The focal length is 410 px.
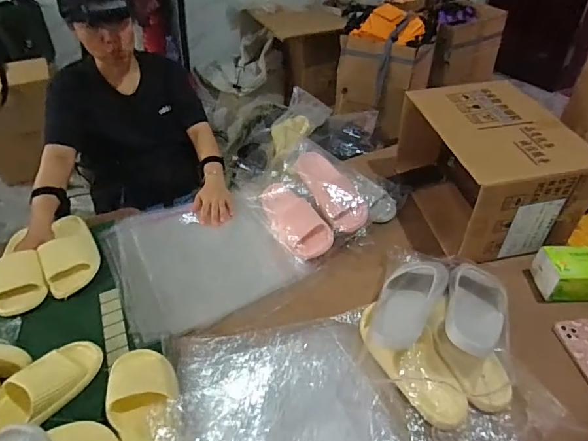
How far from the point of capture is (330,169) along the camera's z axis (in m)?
0.966

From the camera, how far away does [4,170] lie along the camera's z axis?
195.5 cm

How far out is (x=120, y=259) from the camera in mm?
914

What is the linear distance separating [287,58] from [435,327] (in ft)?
6.070

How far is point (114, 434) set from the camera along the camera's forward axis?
0.629m

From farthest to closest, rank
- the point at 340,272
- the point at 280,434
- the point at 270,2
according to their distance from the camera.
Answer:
the point at 270,2 → the point at 340,272 → the point at 280,434

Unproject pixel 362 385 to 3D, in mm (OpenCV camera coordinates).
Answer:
(117, 278, 678)

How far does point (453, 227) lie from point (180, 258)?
62.1 cm

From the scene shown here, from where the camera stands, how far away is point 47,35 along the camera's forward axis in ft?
6.656

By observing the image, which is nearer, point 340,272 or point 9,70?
point 340,272

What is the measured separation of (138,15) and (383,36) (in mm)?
1116

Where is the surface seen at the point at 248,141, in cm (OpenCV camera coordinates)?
(-15.1, -26.8, 139.7)

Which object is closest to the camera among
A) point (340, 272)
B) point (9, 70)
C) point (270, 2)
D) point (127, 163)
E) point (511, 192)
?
point (511, 192)

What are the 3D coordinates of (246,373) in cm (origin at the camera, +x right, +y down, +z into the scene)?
(-8.1, 26.6, 71.2)

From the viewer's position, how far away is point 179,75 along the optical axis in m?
1.184

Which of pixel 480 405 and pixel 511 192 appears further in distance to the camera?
pixel 511 192

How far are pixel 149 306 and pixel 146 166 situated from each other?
0.574 meters

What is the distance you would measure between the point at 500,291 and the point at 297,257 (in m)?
0.409

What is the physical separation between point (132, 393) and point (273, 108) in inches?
41.46

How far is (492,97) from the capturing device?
0.912 m

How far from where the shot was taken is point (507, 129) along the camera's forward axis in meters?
0.806

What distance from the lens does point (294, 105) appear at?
132.7cm

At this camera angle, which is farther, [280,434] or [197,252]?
[197,252]
